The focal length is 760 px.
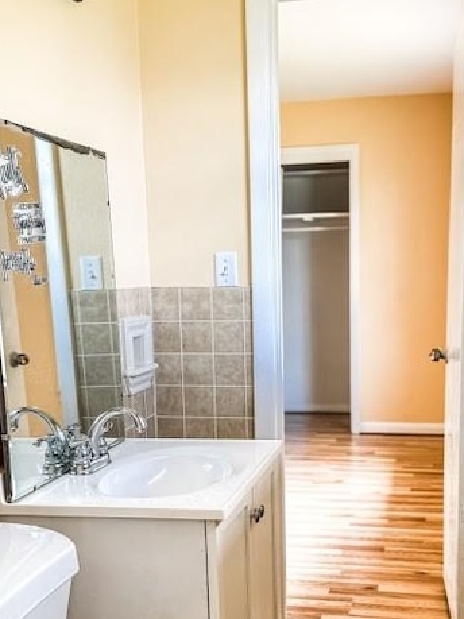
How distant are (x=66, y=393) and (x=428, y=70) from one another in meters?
3.62

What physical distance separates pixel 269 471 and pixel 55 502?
0.66 m

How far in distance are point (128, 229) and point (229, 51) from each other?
641 millimetres

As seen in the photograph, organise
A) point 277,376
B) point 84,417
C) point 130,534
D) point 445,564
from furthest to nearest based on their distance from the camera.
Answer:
point 445,564
point 277,376
point 84,417
point 130,534

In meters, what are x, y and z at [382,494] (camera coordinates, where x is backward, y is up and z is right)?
(-4.21, -1.06, 0.86)

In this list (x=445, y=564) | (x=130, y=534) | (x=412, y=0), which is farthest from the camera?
(x=412, y=0)

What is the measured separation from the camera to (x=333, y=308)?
6.40 meters

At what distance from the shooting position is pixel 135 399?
2392mm

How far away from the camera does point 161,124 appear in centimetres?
256

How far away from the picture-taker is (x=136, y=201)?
8.24ft

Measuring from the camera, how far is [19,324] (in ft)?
5.77

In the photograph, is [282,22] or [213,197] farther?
[282,22]

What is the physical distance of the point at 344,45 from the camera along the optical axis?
419cm

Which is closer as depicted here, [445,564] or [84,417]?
[84,417]

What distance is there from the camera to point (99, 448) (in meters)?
2.02

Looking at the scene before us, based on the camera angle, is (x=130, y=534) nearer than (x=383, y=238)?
Yes

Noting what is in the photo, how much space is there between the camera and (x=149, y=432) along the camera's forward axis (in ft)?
8.18

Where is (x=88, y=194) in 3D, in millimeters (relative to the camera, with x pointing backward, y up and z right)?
(-2152, 309, -391)

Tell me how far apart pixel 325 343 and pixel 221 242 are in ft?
13.2

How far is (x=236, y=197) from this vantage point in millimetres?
2499

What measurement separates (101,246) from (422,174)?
377cm

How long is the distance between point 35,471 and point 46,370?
0.25 meters

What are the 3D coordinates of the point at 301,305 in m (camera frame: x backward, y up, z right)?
(-6.46, 0.03, 0.59)
